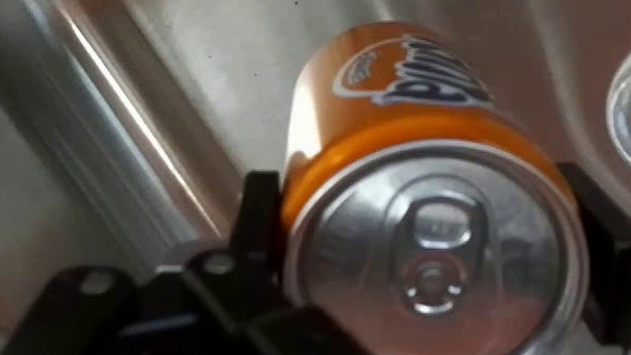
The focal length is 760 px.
### How much farther than the spot at pixel (373, 247) is the spot at pixel (554, 131) from the camera, in inches?
6.2 inches

### Depth-wise, the spot at pixel (385, 120) or the can at (388, 67): which comes first?
The spot at pixel (385, 120)

### Checking: how far is the spot at pixel (586, 69) from my camera right now, in inches?
11.4 inches

### Find the depth of the spot at pixel (81, 188). In inches, please.
10.6 inches

### Distance of the spot at pixel (331, 217) from the lens, in inches?
5.5 inches

### Find the distance between the spot at pixel (298, 268) and the camera. In inches, please.
5.6 inches

### Say how far the can at (388, 67) is from the spot at pixel (81, 188). In inches, please.
5.7 inches

